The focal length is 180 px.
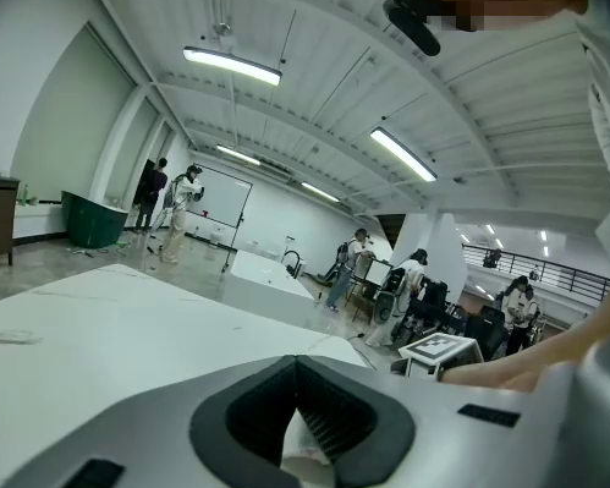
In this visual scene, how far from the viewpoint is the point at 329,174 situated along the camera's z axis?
15.644 feet

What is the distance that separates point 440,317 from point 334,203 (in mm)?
3722

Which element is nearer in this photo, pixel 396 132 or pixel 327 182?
pixel 396 132

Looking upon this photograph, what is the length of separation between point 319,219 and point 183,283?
3.797 m

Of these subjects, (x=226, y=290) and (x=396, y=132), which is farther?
(x=396, y=132)

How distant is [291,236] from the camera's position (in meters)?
5.098

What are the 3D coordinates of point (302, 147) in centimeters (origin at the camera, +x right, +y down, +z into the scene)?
(-3.7, -212.8, 389.1)

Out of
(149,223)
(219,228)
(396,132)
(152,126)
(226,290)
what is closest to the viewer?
(226,290)

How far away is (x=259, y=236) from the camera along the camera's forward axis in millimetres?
4899

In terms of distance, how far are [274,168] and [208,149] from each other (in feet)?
6.487

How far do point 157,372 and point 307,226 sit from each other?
5.018 meters

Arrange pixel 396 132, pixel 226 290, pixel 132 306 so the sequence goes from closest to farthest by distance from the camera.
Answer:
pixel 132 306 < pixel 226 290 < pixel 396 132

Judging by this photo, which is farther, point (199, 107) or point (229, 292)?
point (199, 107)

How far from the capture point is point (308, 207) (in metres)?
5.101

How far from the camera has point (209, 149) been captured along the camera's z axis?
4.574m

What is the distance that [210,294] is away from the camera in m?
2.204

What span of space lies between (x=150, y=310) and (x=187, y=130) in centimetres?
557.8

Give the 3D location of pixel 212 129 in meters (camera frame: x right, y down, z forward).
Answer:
(-2.234, -2.917, 3.965)

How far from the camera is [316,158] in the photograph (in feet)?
13.711

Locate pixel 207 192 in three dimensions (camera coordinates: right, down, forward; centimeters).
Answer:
(-185.1, -102.4, 325.7)

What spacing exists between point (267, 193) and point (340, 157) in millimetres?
2139

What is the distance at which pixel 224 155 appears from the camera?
4591mm

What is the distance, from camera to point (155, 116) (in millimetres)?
2940
